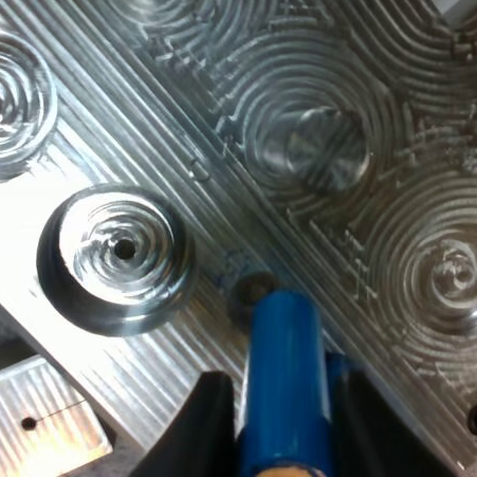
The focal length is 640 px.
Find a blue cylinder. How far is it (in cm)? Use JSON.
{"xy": [286, 432], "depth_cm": 10.0}
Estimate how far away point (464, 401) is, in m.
0.183
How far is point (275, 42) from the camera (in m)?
0.159
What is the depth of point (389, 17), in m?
0.160
